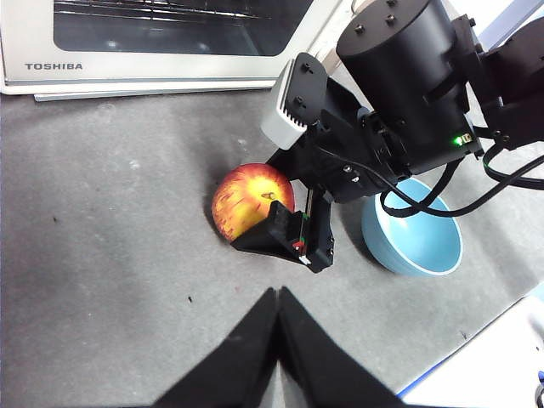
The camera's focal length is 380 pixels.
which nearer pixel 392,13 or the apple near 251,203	pixel 392,13
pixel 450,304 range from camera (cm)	46.5
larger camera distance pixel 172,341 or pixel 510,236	pixel 510,236
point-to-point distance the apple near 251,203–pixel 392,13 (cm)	17.5
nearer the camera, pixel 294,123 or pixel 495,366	pixel 294,123
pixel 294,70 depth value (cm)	26.1
